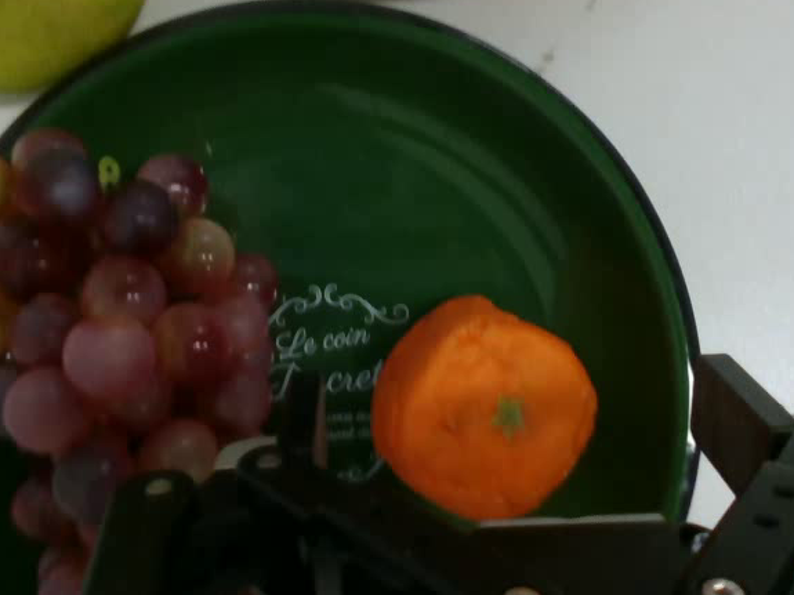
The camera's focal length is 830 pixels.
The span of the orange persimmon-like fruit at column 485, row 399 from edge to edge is six centimetres.
